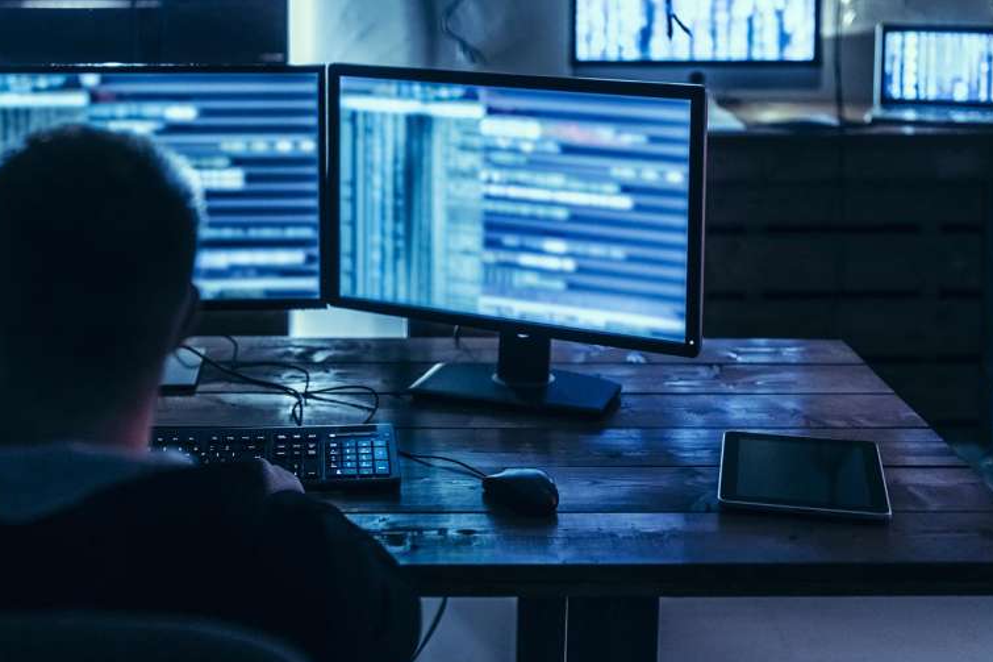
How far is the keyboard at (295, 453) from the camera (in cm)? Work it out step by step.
Endpoints: (155, 446), (398, 447)
Physical size ≈ 26.8 cm
Size in the image = √((398 − 155)² + (447 − 446)²) = 243 px
Focal length ≈ 1750 px
Distance = focal length × physical size ÷ size in the image = 1750 × 26.8 ÷ 243 = 193.0 cm
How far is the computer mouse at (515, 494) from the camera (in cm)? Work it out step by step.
Endpoints: (482, 493), (559, 494)
Physical size ≈ 7.9 cm
Size in the image = √((559 − 482)² + (494 − 493)²) = 77 px
Distance = focal length × physical size ÷ size in the image = 1750 × 7.9 ÷ 77 = 179.5 cm
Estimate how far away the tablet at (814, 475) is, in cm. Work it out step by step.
Endpoints: (718, 468), (886, 481)
Physical size ≈ 17.8 cm
Size in the image = √((886 − 718)² + (481 − 468)²) = 169 px
Distance = focal length × physical size ÷ size in the image = 1750 × 17.8 ÷ 169 = 184.3 cm
